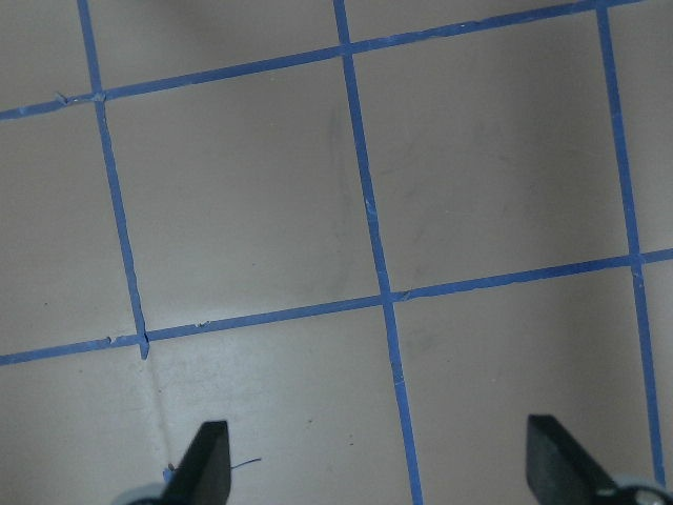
Can you tell how far pixel (x=309, y=456) is from the camera? Give it in inches. Number only.
19.4
Can you tell how far pixel (x=239, y=323) is from the camera? Give it in inches. Number only.
19.1
Can you tell how far pixel (x=293, y=27) is from the camera? Give it in inches. Number only.
18.1
Can you tell how far pixel (x=177, y=398) is from the camera? Give it in inches. Number only.
19.4
Can you tell how far pixel (x=168, y=473) is from the camera? Give it in inches. Number only.
19.7
Can you tell how far pixel (x=163, y=108) is from the camera? Give it in inches. Number only.
18.5
Depth to pixel (x=118, y=455), please. Give it in inches. Number only.
19.7
